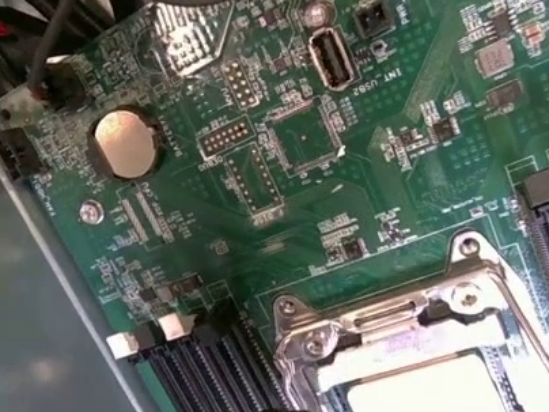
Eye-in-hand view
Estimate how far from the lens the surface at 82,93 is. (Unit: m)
0.159
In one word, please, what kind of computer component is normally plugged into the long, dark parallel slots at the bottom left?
Memory
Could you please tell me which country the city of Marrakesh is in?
Morocco
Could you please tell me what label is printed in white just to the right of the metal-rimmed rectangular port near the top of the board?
The white label reads "INT_USB2".
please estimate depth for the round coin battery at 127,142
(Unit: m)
0.157
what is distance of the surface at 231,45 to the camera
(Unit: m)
0.150
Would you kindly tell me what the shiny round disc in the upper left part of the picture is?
It is a coin cell battery seated in a black holder.
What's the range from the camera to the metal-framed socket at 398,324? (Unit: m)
0.155
